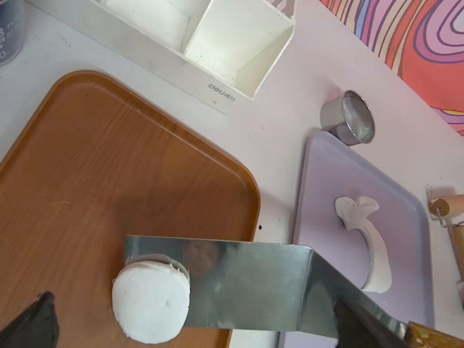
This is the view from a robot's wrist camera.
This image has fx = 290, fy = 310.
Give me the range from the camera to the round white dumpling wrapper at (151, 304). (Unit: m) 0.196 m
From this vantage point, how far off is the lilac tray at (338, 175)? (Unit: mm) 400 mm
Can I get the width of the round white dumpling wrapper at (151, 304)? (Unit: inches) 2.2 in
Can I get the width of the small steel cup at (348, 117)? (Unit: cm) 6.6 cm
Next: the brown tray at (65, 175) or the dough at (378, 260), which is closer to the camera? the brown tray
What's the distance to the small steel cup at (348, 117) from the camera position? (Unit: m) 0.389 m
